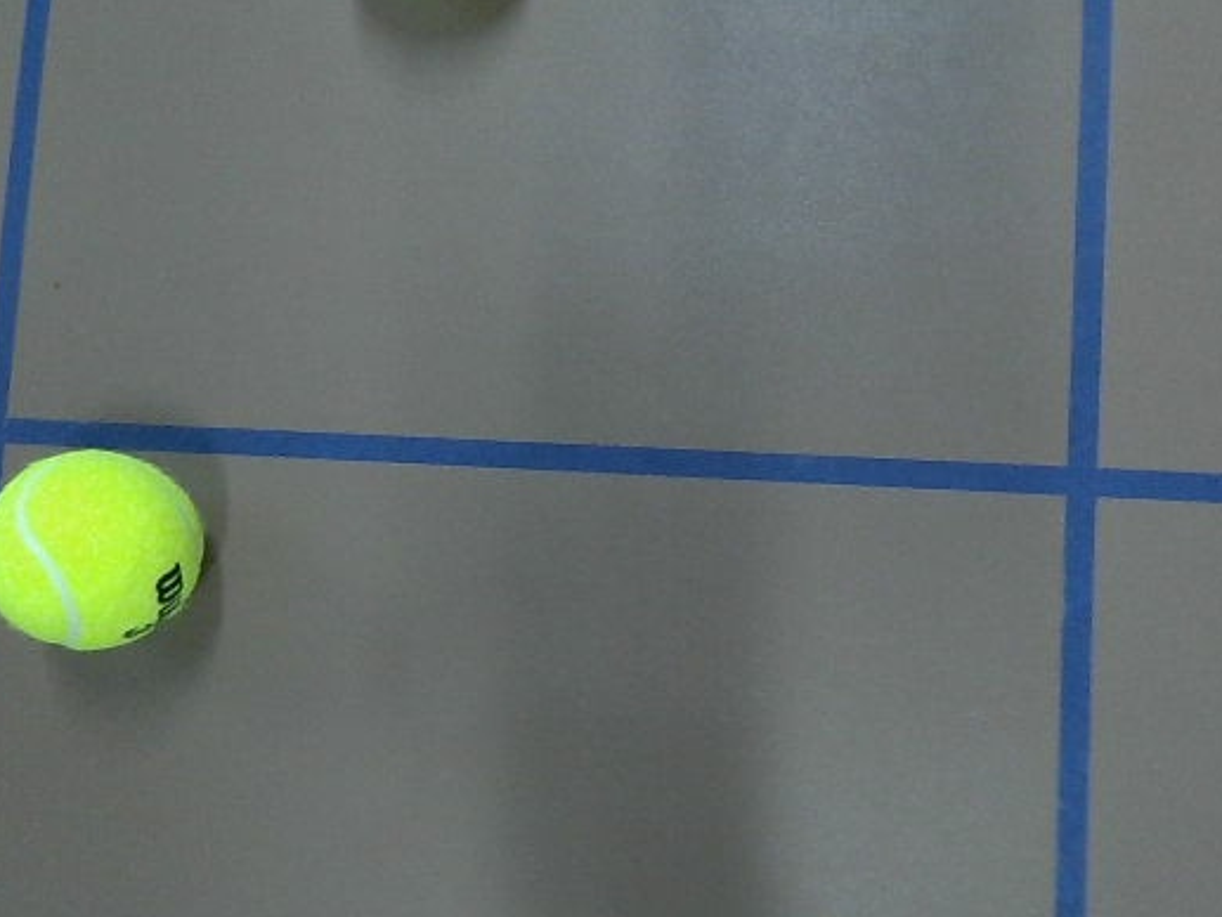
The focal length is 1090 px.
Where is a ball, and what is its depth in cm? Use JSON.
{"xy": [91, 540], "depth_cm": 34.5}
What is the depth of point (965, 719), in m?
0.373
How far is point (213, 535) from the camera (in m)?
0.404
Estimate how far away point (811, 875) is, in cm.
37.6
